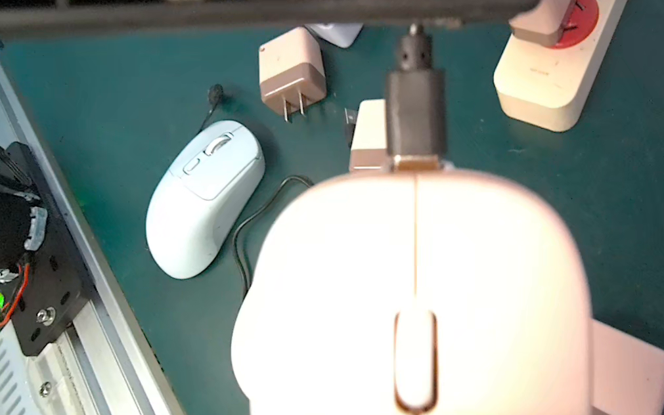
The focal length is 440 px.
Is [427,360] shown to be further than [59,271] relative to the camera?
No

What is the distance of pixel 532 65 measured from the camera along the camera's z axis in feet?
0.729

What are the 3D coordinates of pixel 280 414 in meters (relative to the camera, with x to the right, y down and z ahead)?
(-0.007, 0.032, 0.076)

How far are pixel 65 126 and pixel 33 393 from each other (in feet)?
0.744

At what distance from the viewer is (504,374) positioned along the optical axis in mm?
67

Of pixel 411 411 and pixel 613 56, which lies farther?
pixel 613 56

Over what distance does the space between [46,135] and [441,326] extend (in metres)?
0.513

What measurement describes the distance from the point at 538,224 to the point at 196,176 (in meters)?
0.279

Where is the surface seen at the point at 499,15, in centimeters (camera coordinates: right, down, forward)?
(2.7, -2.8, 6.6)

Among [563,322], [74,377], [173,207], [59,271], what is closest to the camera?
[563,322]

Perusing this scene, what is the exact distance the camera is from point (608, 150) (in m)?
0.217

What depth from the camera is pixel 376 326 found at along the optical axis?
0.072 m

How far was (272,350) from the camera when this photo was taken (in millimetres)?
77

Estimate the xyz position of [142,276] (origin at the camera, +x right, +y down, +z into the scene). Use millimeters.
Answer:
(-138, 48, 368)

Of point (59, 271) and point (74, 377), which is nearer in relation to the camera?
point (74, 377)

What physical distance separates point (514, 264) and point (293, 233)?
37 mm

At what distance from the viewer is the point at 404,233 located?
2.86 inches

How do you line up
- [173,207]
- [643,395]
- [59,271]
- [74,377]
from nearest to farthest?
1. [643,395]
2. [173,207]
3. [74,377]
4. [59,271]

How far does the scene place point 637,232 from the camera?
200 millimetres

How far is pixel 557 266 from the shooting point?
2.67 inches

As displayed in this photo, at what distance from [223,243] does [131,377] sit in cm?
10.9

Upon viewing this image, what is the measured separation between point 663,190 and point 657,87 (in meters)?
0.055

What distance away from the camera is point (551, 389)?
2.61 inches
